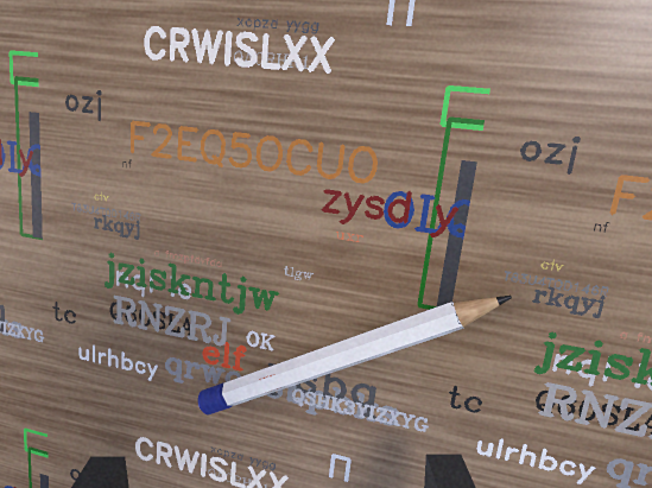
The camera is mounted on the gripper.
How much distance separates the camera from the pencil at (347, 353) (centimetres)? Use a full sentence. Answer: Along the camera's viewing axis, the pencil at (347, 353) is 16.9 centimetres out.
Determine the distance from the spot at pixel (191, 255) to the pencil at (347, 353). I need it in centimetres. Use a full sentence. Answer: A string stretched from the spot at pixel (191, 255) to the pencil at (347, 353) would measure 6.6 centimetres.
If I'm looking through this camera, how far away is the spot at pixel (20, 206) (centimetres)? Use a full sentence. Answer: In this image, the depth of the spot at pixel (20, 206) is roughly 19.8 centimetres.
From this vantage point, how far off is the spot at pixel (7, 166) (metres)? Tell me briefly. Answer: The depth of the spot at pixel (7, 166) is 0.196 metres.
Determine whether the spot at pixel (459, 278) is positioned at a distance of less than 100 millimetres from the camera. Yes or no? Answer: No
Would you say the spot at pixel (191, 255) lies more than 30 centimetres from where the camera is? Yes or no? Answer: No
